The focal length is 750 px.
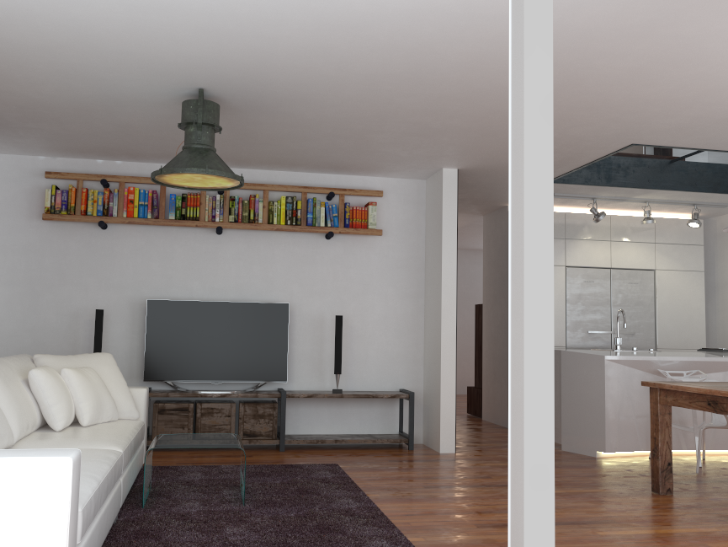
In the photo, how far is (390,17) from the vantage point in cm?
351

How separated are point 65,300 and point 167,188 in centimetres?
132

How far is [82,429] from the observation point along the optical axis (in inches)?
176

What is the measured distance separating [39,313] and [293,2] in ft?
13.9

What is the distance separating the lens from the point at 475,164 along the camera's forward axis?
653cm

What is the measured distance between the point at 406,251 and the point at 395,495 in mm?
2863

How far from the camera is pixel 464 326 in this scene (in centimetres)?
1302

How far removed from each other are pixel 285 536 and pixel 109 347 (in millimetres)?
3450

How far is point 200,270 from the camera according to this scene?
22.1 feet

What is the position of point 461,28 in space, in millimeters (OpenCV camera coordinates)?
(475, -1192, 3619)

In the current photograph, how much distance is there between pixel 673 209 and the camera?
28.2 feet

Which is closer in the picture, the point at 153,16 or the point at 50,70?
the point at 153,16

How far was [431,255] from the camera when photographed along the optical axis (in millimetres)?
6954

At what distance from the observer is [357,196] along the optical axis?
7.07 metres

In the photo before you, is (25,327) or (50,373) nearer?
(50,373)

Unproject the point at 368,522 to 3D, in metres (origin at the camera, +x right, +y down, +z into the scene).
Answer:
(0.02, 1.33, 4.01)

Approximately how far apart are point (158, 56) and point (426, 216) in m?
3.60

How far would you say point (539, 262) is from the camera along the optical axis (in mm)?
2029

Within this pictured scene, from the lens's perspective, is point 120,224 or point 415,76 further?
point 120,224

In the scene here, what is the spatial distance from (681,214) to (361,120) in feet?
17.5

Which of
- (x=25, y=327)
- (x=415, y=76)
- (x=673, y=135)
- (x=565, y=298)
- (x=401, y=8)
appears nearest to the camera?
(x=401, y=8)

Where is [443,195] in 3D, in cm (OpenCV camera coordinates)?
(71, -70, 667)

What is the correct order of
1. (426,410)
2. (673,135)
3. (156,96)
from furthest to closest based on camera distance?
(426,410), (673,135), (156,96)
